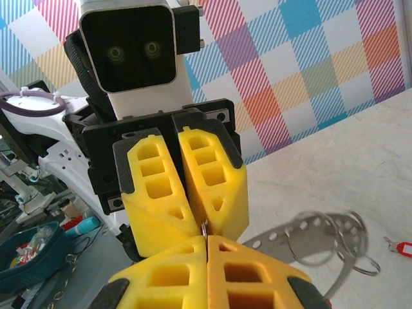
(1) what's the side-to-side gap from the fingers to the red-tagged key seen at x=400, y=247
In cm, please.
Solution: right: 28 cm
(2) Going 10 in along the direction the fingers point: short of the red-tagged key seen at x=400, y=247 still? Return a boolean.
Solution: false
